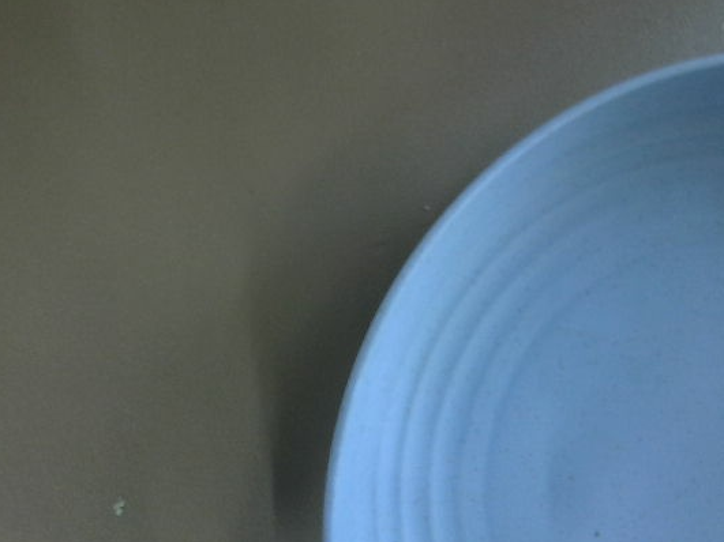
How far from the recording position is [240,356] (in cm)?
16.9

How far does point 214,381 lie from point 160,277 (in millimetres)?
31

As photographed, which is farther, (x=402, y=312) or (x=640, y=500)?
(x=640, y=500)

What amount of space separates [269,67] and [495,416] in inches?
4.38

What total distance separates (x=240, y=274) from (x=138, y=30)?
0.228 ft

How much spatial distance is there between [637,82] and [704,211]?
0.049 metres

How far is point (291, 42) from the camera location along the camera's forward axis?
168mm

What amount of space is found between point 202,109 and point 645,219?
12.3 centimetres

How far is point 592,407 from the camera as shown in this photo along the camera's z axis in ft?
0.577

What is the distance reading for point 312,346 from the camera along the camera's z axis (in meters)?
0.171

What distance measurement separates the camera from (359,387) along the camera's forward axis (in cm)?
14.6

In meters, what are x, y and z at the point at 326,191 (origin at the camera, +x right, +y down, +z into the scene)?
(-0.010, -0.021, 0.170)

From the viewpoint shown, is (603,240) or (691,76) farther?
(603,240)

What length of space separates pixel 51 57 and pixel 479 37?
0.114 meters

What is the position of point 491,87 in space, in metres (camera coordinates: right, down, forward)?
(0.035, -0.050, 0.174)

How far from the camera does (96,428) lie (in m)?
0.165

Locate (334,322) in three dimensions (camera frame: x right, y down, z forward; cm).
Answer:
(-0.7, 1.4, 17.1)

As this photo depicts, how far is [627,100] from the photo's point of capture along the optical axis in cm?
15.2

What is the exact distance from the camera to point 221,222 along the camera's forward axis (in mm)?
167

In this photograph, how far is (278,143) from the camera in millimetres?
168

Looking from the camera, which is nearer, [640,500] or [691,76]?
[691,76]
